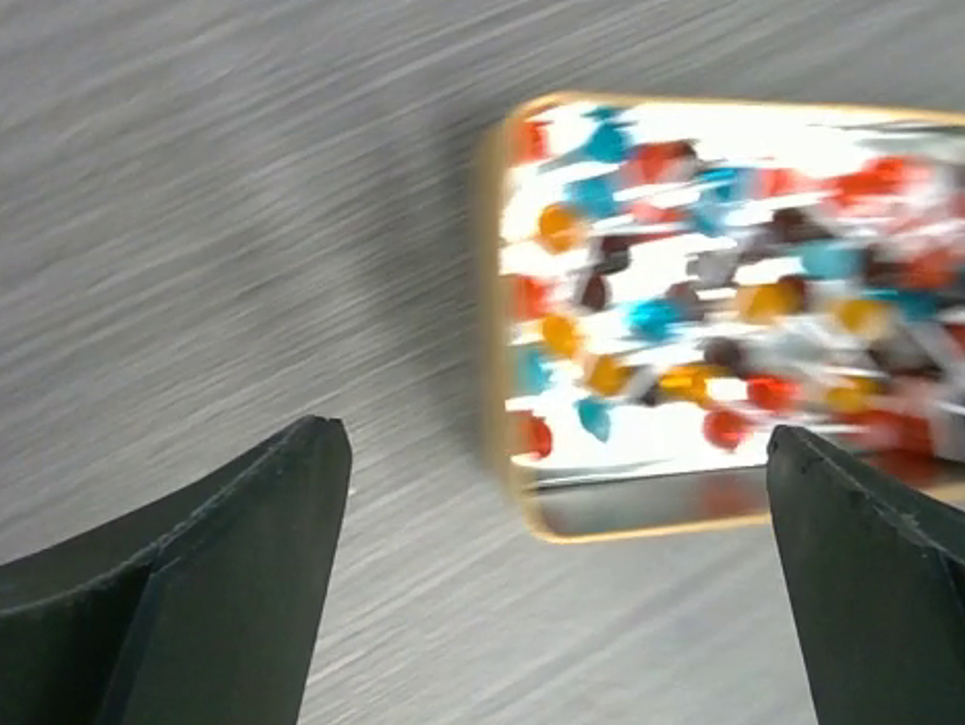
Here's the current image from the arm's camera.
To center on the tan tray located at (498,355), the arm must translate left.
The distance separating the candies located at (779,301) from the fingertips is 14.1 cm.
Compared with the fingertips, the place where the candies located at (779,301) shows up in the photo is higher.
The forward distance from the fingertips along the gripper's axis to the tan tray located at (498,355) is 7.2 cm.
